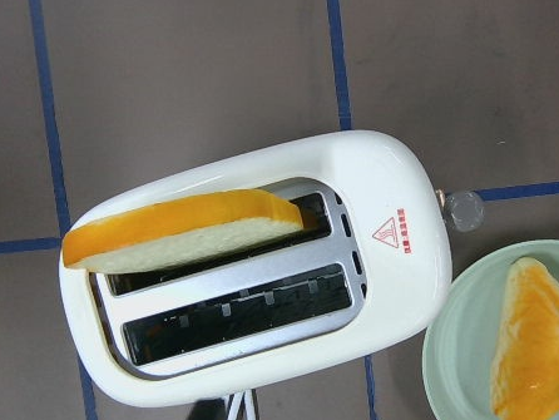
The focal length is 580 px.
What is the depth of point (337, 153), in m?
0.324
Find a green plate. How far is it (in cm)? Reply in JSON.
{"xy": [461, 337], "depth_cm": 49.3}
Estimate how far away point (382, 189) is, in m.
0.322
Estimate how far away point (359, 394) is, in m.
0.500
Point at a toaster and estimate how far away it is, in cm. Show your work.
Position in the image: (313, 300)
Endpoints: (67, 323), (441, 216)
Size in pixels = √((441 - 67)² + (323 - 216)²) = 389 px
Real size ≈ 21.9 cm
Depth = focal length × real size / size in pixels = 580 × 21.9 / 389 = 32.7 cm
